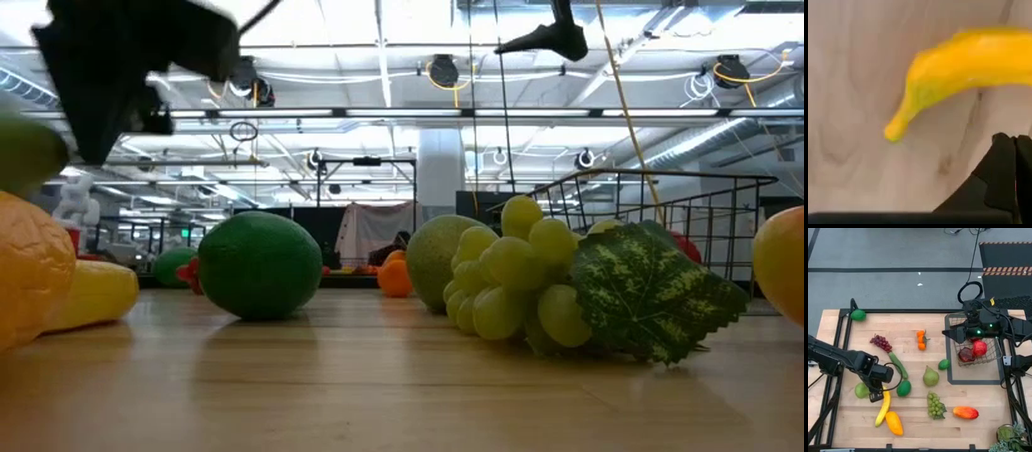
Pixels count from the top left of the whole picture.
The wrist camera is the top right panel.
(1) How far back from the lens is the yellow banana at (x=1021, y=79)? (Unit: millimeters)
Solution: 162 mm
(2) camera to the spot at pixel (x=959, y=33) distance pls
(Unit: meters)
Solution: 0.184 m
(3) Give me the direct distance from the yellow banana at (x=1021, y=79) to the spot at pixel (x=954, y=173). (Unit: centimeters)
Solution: 8.8 cm
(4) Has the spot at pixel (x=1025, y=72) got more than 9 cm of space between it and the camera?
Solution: Yes
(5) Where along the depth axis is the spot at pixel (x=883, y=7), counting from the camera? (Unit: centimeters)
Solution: 17.7 cm
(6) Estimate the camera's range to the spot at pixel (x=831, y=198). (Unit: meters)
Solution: 0.216 m
